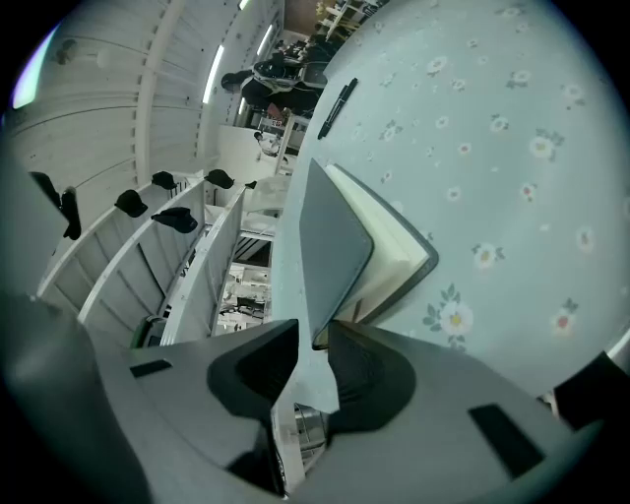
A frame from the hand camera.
For pixel (315, 378) and pixel (388, 191), which is farther from the camera? Answer in a sentence. -> My answer is pixel (315, 378).
For pixel (261, 171) and pixel (240, 183), which is farther from the camera? Answer in a sentence. -> My answer is pixel (261, 171).
For pixel (358, 159) and pixel (258, 250), which is farther from the camera? Answer in a sentence. -> My answer is pixel (258, 250).
